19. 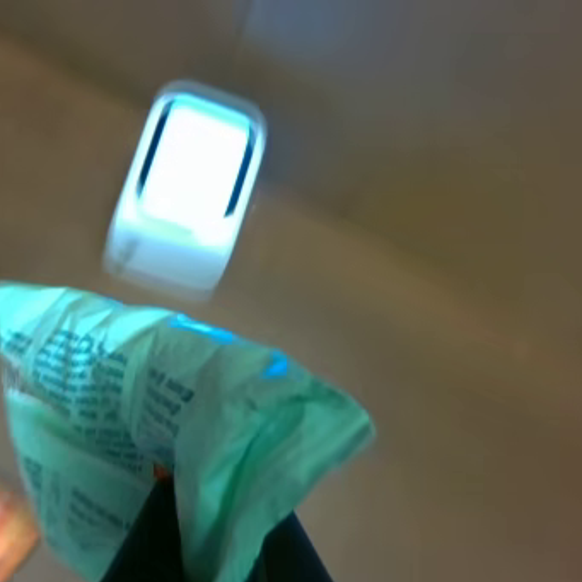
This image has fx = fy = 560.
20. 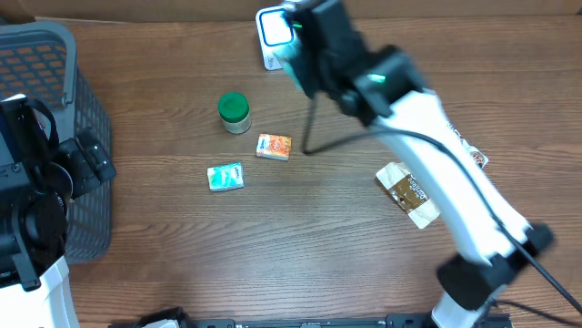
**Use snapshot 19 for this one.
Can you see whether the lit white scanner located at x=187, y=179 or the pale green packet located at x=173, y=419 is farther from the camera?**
The lit white scanner.

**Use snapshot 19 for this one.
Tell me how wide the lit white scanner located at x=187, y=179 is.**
0.090 meters.

